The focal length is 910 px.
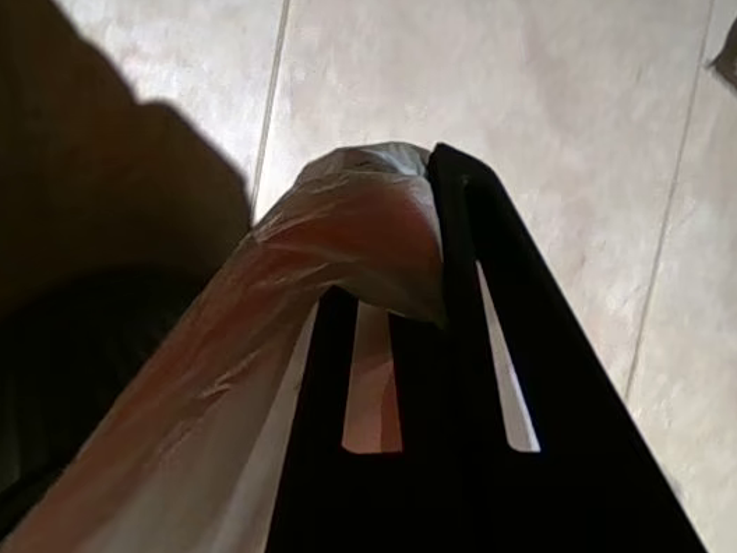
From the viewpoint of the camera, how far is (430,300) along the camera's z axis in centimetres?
11.2

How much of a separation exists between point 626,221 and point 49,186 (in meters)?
0.381

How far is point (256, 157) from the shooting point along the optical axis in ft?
1.689

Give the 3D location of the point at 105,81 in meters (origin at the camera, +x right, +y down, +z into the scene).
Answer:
(-0.140, -0.103, 0.470)

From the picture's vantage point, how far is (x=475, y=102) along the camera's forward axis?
0.563m

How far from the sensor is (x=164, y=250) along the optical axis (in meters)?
0.506

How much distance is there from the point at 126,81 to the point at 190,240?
0.313ft

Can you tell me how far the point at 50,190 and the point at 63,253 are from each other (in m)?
0.035

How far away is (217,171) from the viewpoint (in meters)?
0.507

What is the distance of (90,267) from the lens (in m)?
0.492

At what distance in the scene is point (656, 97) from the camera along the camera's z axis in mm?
618

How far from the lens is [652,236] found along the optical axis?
64.5cm

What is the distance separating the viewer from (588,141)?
0.604 metres

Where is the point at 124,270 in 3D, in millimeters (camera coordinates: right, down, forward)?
(-136, -4, 499)

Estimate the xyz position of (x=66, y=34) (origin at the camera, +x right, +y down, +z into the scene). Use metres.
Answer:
(-0.157, -0.125, 0.456)
